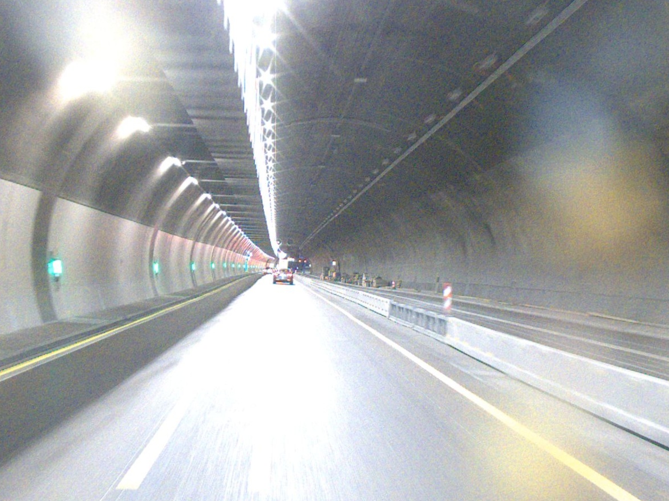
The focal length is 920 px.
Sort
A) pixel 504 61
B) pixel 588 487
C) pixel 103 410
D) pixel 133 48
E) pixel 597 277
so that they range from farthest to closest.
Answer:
pixel 597 277 > pixel 504 61 > pixel 133 48 > pixel 103 410 > pixel 588 487

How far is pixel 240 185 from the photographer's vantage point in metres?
46.0

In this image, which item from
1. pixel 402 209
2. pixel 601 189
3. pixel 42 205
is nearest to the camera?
pixel 42 205

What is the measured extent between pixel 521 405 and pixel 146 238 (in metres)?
30.6

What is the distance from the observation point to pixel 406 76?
32.4 meters

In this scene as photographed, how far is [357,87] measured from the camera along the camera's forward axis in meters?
35.0

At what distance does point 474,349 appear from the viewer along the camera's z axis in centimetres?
1629

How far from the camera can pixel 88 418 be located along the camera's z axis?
9016mm

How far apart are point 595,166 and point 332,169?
3539 cm

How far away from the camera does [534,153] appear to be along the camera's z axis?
1298 inches

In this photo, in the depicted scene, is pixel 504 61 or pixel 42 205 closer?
pixel 42 205

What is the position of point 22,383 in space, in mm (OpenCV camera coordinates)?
(-3991, 1618, 11549)

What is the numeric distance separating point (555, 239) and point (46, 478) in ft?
105

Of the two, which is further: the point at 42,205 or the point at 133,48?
the point at 42,205

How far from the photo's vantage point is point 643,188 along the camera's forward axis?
26771mm

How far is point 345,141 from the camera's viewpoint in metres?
49.8

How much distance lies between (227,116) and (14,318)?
8525 millimetres

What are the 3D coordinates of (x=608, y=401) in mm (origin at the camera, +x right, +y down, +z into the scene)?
(2873, 1513, 9715)

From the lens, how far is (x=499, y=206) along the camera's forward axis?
138 feet

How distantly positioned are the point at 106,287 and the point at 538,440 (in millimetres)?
23899

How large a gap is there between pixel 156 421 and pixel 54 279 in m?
15.4

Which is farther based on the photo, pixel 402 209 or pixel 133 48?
pixel 402 209

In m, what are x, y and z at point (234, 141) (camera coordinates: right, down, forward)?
(-3.23, -3.35, 29.51)
